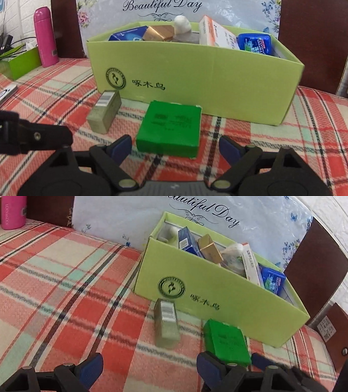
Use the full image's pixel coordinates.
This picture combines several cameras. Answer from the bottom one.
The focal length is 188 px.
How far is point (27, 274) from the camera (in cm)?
22.4
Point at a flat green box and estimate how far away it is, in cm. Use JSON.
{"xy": [226, 344], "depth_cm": 22.2}
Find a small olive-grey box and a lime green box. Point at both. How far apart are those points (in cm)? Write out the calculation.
Small olive-grey box: pixel (166, 324), depth ≈ 21.1 cm
Lime green box: pixel (215, 290), depth ≈ 22.9 cm
Gap across the image ≈ 7.7 cm
Depth gap = 22.9 − 21.1 = 1.8 cm
Straight-line distance = √(gap across the image² + depth gap²) = √(7.7² + 1.8²) = 7.9 cm
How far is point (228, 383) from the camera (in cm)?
7.6
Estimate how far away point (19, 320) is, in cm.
17.5
